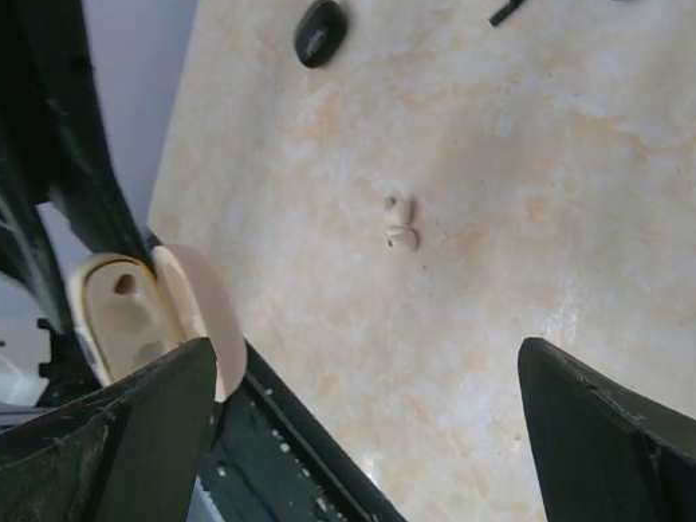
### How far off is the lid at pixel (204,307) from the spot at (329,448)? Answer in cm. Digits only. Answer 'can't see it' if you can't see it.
29.0

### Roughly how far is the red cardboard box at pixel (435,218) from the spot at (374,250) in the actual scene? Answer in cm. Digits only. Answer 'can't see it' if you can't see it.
can't see it

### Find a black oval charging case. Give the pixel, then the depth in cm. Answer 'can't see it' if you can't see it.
(321,31), 46.1 centimeters

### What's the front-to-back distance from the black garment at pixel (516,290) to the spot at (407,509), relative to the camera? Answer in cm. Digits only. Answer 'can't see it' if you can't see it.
can't see it

